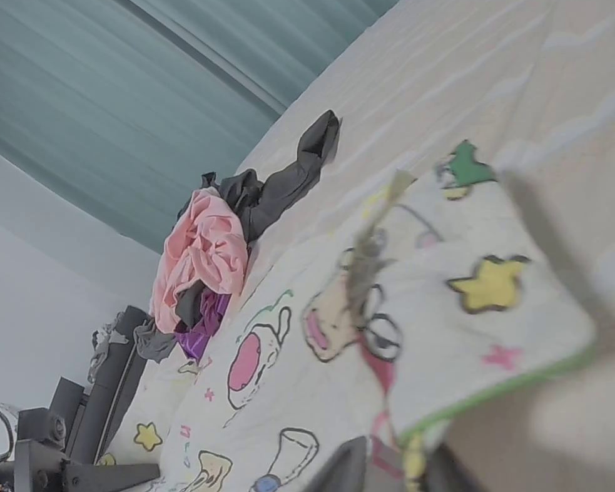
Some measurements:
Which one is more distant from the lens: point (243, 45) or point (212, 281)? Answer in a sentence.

Of point (243, 45) and point (212, 281), the one with the larger depth is point (243, 45).

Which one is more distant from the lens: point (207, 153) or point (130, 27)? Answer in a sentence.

Of point (207, 153) and point (130, 27), the one with the larger depth is point (207, 153).

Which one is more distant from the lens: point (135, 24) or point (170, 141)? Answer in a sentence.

Of point (135, 24) and point (170, 141), the one with the larger depth is point (170, 141).

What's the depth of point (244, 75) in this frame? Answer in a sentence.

Point (244, 75) has a depth from the camera of 1.46 m.

